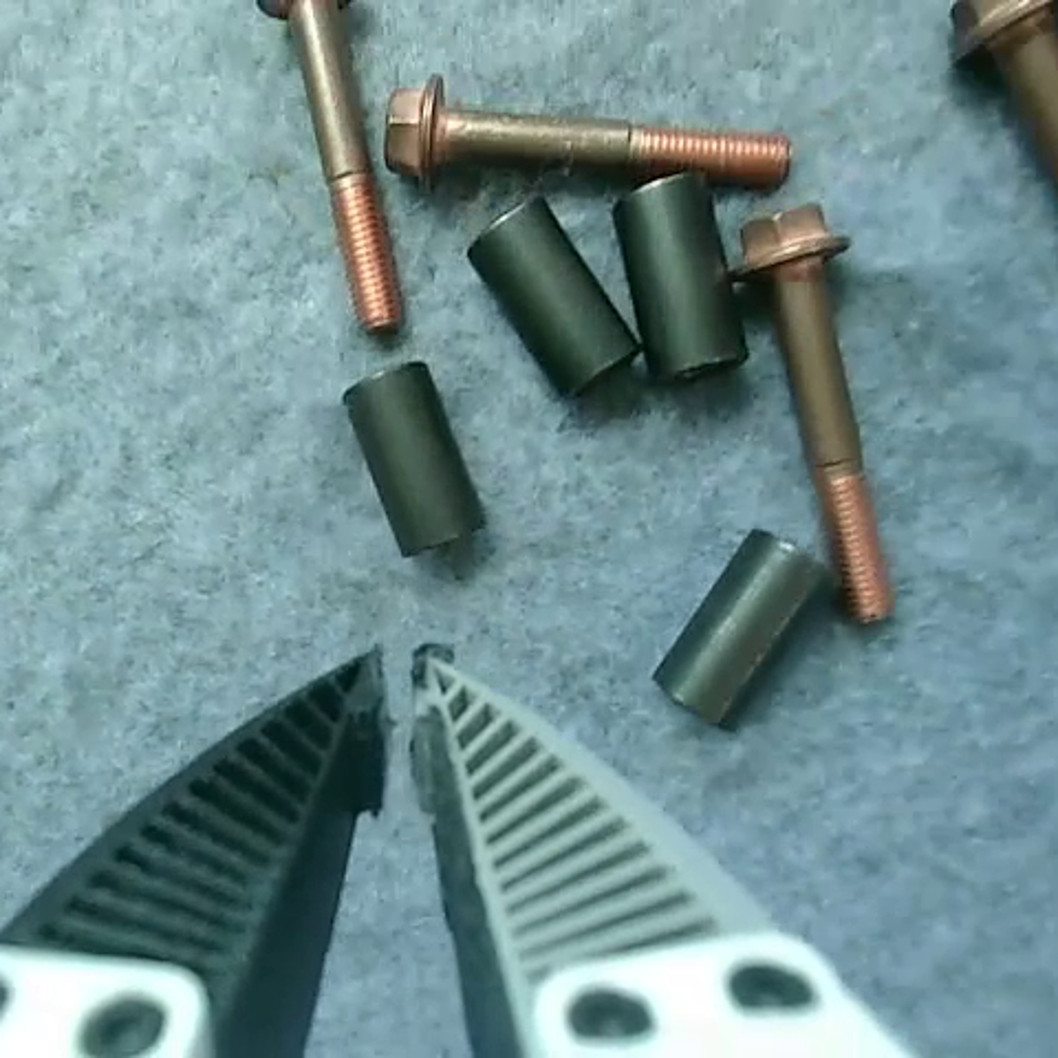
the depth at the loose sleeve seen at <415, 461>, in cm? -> 18.7
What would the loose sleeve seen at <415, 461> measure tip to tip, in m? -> 0.035
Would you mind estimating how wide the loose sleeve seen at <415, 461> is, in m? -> 0.018
